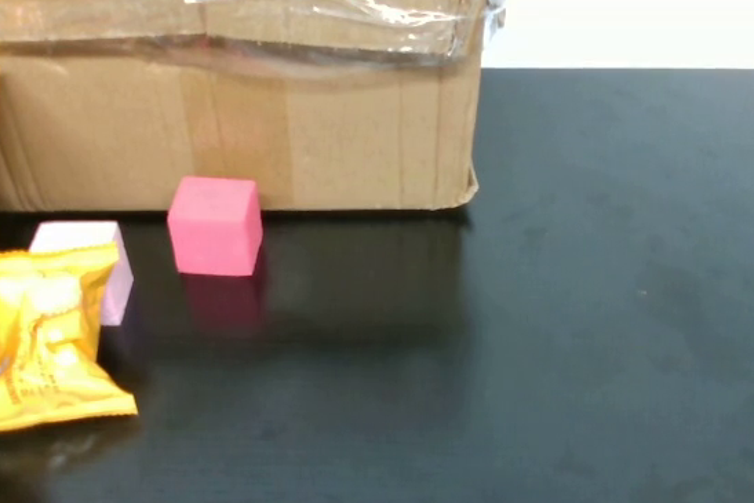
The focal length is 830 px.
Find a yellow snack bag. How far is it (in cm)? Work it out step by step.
Pixel: (47, 378)
Endpoints: (43, 255), (62, 421)
Size in pixels = √((62 - 43)² + (421 - 255)²) = 167 px
Physical size ≈ 7.1 cm
Distance from the camera = focal length × physical size / size in pixels = 830 × 7.1 / 167 = 35.3 cm
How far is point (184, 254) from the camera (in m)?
0.425
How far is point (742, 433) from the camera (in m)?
0.368
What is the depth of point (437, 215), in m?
0.478
